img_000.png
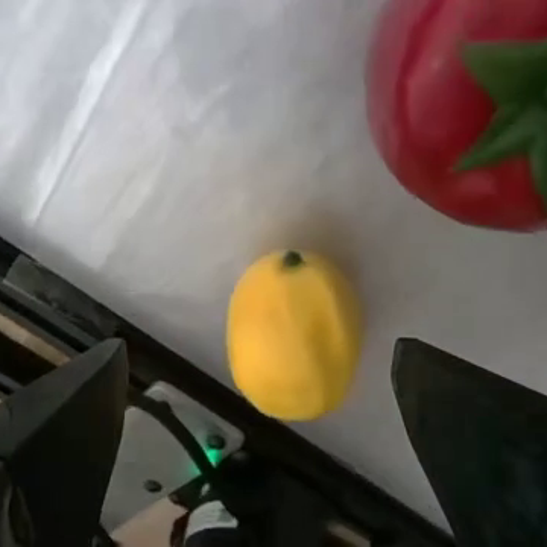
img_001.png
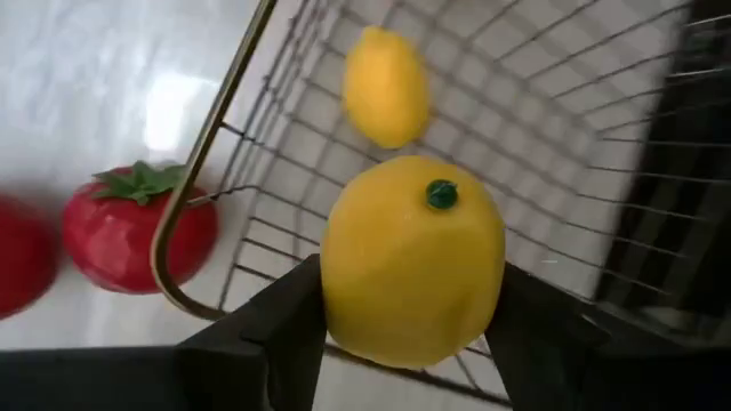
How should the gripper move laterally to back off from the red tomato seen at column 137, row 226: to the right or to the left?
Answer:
right
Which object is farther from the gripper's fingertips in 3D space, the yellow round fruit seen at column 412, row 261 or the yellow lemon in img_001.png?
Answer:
the yellow lemon
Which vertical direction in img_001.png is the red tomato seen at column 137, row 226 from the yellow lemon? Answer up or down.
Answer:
down
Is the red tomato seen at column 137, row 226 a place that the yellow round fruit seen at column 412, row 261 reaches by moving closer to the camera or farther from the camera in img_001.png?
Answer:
farther
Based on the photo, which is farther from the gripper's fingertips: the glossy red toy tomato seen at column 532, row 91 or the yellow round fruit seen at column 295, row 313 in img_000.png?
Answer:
the glossy red toy tomato
